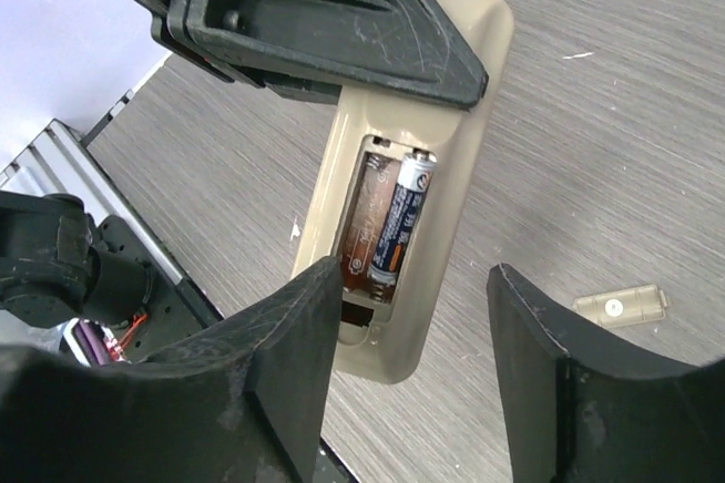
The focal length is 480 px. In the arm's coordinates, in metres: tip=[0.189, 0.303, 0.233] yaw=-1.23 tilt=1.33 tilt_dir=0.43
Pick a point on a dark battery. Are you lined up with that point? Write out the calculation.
Dark battery: at (401, 219)
Going straight down, the gripper lands at: (413, 272)
Offset right in the picture ≈ 0.000 m
Offset up in the picture ≈ 0.014 m
Picture right, in the arm's axes = (cos(yaw), sin(yaw)) = (cos(-1.23), sin(-1.23)) = (0.334, -0.942)
Picture up, in the arm's axes = (-sin(yaw), cos(yaw)) = (0.942, 0.334)
Move = offset right × picture right + offset up × picture up = 0.000 × (0.334, -0.942) + 0.014 × (0.942, 0.334) = (0.013, 0.005) m
Goal = tip + move = (0.189, 0.303) + (0.013, 0.005) = (0.202, 0.308) m
Distance to move = √(0.013² + 0.005²) = 0.014 m
Lined up (within 0.02 m)? 0.014 < 0.02, so yes
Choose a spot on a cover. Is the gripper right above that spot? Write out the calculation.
Cover: at (620, 307)
Going straight down, the gripper lands at: (413, 272)
Offset right in the picture ≈ 0.073 m
Offset up in the picture ≈ 0.036 m (as if seen from straight overhead; perspective puts the point's pixel below the landing spot)
Picture right, in the arm's axes = (cos(yaw), sin(yaw)) = (cos(-1.23), sin(-1.23)) = (0.334, -0.942)
Picture up, in the arm's axes = (-sin(yaw), cos(yaw)) = (0.942, 0.334)
Move = offset right × picture right + offset up × picture up = 0.073 × (0.334, -0.942) + 0.036 × (0.942, 0.334) = (0.058, -0.057) m
Goal = tip + move = (0.189, 0.303) + (0.058, -0.057) = (0.247, 0.246) m
Distance to move = √(0.058² + (-0.057)²) = 0.081 m
Lined up (within 0.02 m)? 0.081 ≥ 0.02, so no
